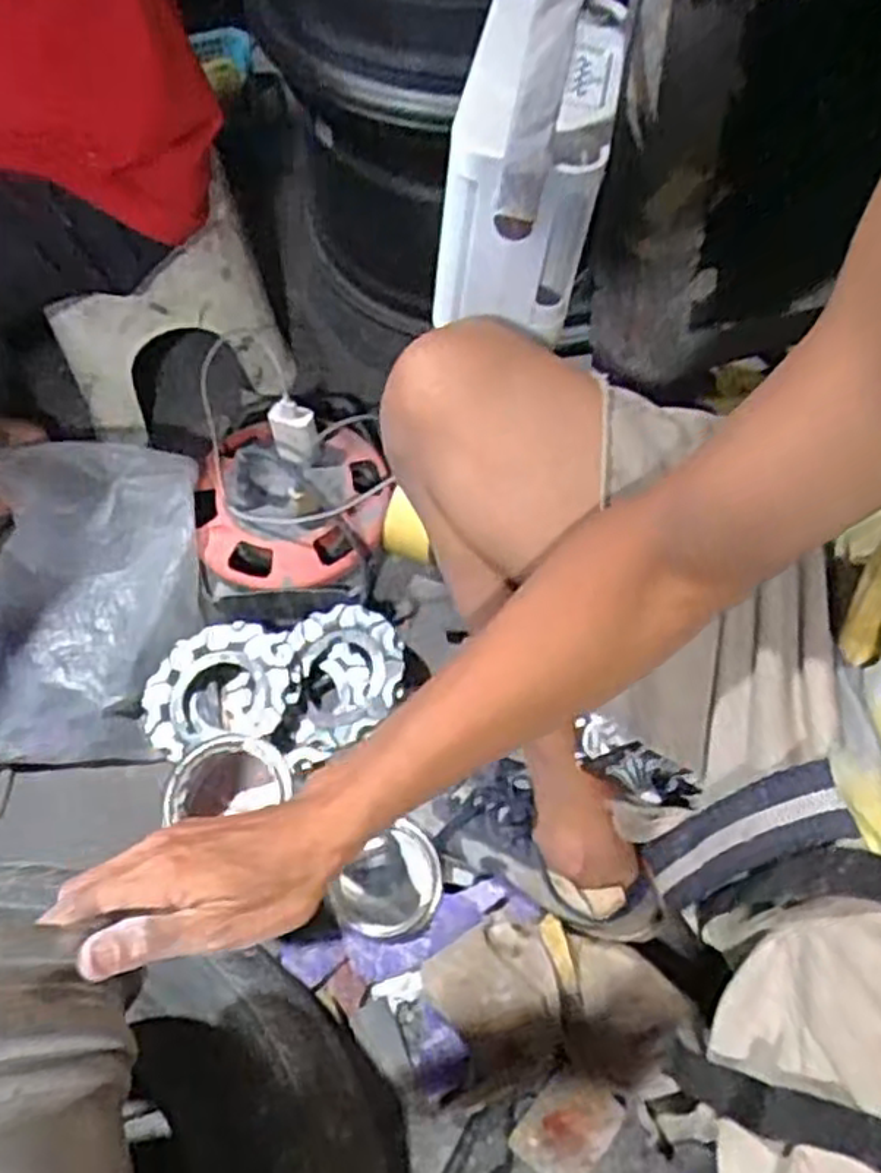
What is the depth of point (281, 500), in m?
0.801
